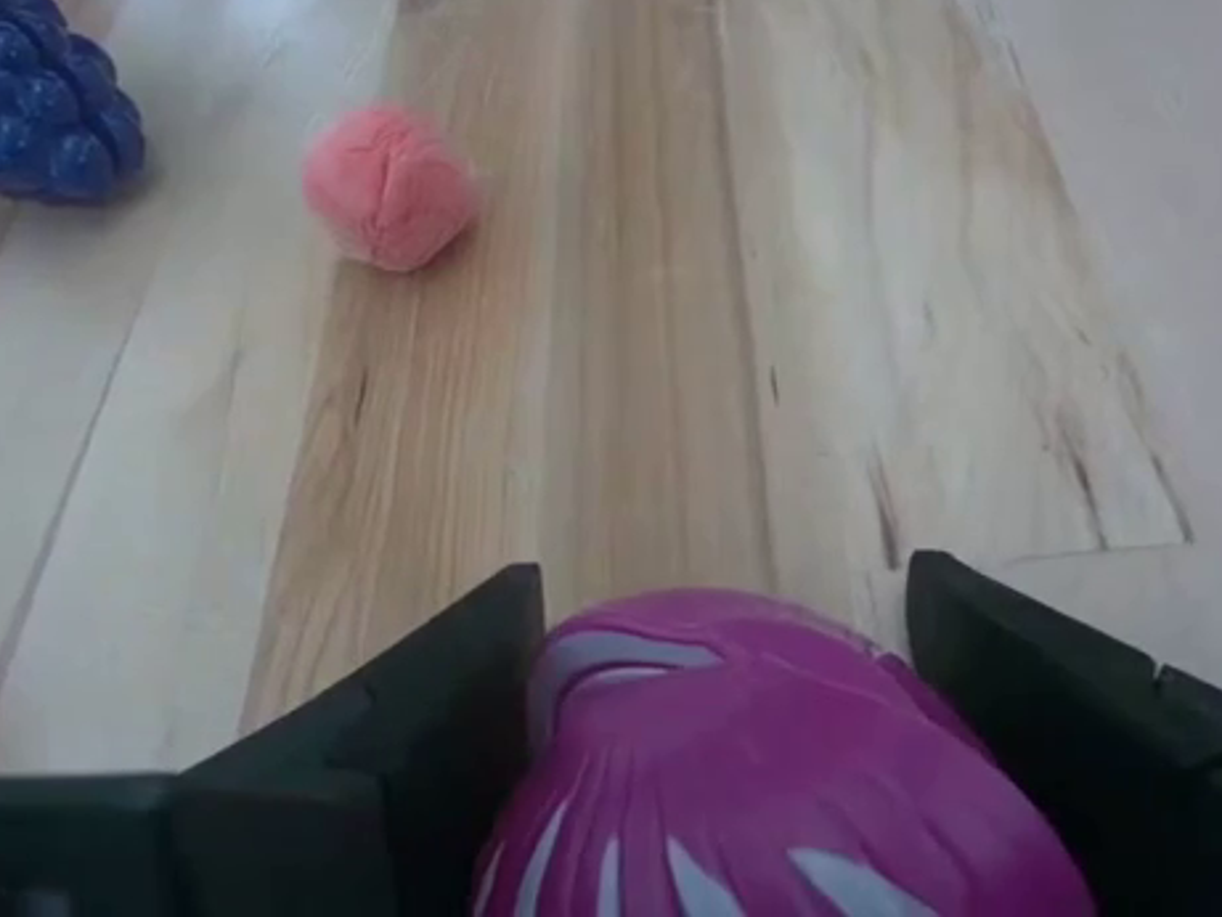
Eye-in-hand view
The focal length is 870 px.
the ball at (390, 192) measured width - 2.7cm
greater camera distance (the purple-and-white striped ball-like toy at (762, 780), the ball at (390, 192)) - the ball
